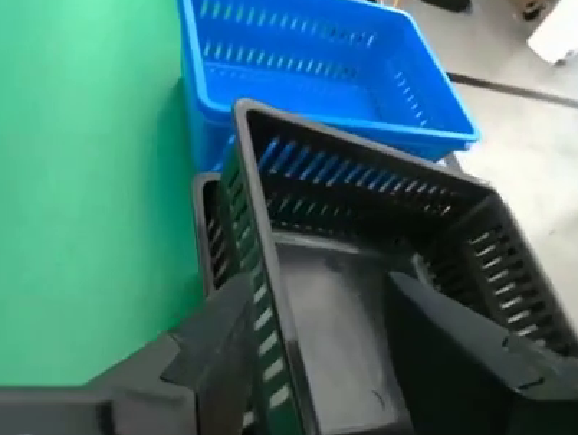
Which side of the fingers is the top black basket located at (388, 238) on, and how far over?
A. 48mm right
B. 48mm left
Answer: A.
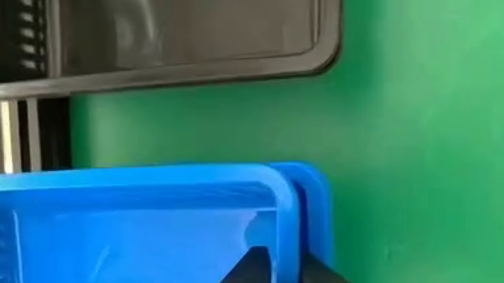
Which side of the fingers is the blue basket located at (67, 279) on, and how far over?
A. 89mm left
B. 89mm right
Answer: A.
